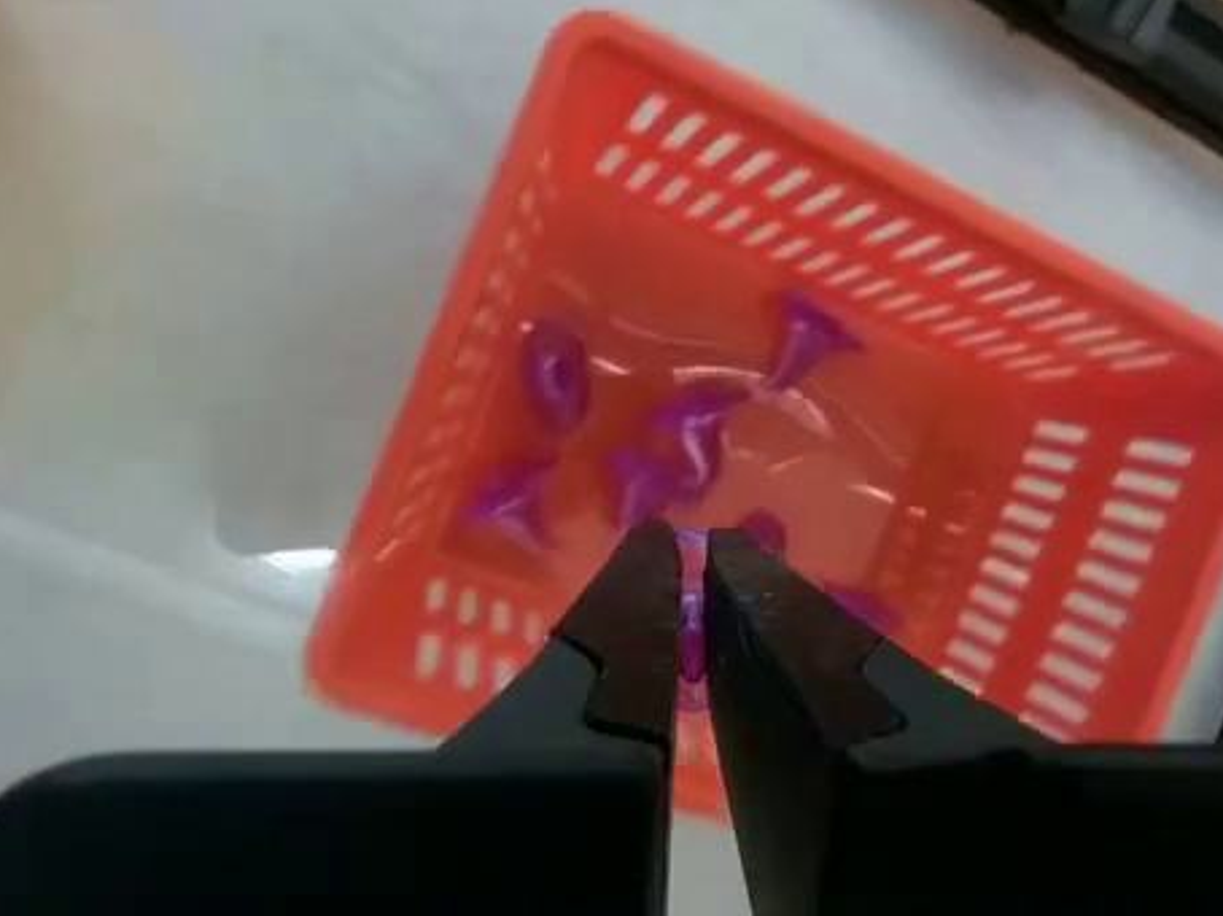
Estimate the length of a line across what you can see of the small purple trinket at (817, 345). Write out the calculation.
Physical span ≈ 1.7 cm
Edges: (783, 340), (855, 352)
Span in the image = √((855 - 783)² + (352 - 340)²) = 73 px
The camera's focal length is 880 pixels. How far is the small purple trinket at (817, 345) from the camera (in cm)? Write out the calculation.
Depth = focal length · physical span / span in the image = 880 · 1.7 / 73 = 20.5 cm
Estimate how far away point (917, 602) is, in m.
0.21
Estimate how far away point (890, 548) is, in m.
0.21
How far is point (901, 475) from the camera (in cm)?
20.9
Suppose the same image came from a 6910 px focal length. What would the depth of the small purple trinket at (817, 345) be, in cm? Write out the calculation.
Depth = focal length · physical span / span in the image = 6910 · 1.7 / 73 = 160.9 cm
